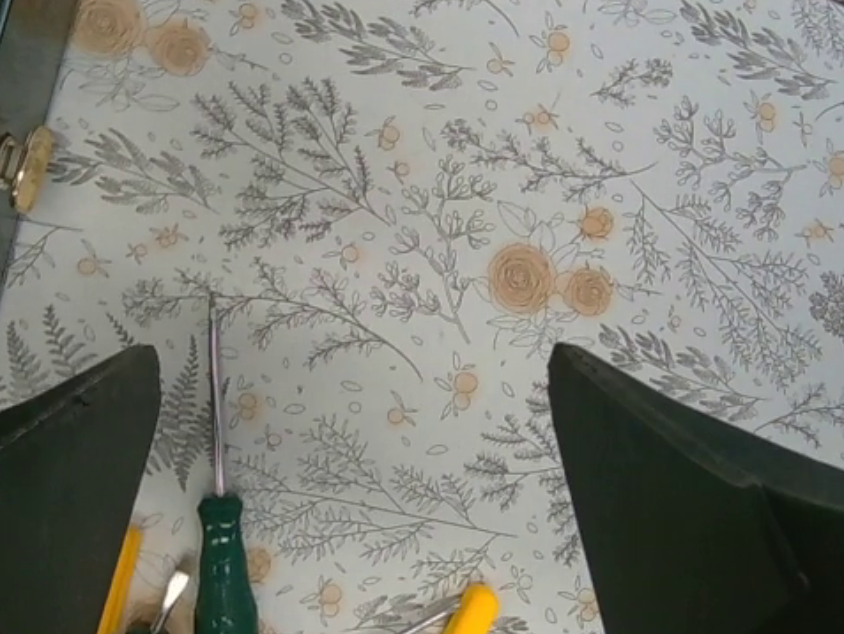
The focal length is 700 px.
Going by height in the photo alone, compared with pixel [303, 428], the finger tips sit higher.
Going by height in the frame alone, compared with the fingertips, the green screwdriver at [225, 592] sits lower.
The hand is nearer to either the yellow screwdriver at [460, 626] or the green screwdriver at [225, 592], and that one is the green screwdriver.
